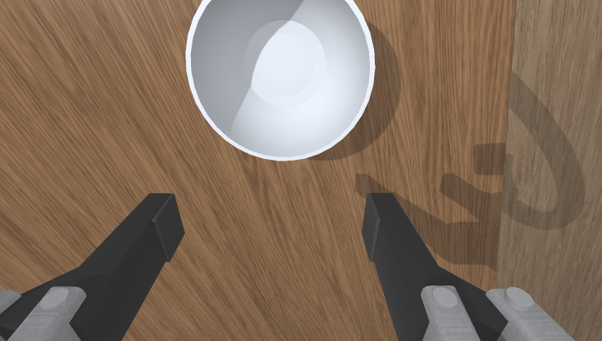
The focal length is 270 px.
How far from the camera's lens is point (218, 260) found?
0.313 m

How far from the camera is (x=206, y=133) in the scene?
23.7cm

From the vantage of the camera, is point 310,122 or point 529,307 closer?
point 529,307

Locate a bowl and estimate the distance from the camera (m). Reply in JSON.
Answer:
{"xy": [280, 73], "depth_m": 0.208}

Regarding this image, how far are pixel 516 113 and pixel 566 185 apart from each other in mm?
400

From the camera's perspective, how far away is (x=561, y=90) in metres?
0.859

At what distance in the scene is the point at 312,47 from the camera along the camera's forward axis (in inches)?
7.81

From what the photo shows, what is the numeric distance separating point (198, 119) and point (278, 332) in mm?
313

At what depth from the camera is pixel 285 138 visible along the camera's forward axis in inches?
8.23

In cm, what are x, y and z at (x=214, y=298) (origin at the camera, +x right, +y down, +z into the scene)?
(-11.0, 16.1, 34.6)

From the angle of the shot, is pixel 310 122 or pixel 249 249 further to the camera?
pixel 249 249

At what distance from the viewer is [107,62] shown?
0.688ft

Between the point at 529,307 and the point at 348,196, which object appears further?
the point at 348,196

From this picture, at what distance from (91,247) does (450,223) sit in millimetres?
391

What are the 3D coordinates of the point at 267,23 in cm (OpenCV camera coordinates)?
(-2.3, -10.2, 19.1)

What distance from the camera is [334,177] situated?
0.256 meters

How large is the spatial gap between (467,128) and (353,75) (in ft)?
0.385

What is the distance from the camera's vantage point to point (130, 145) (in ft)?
0.799
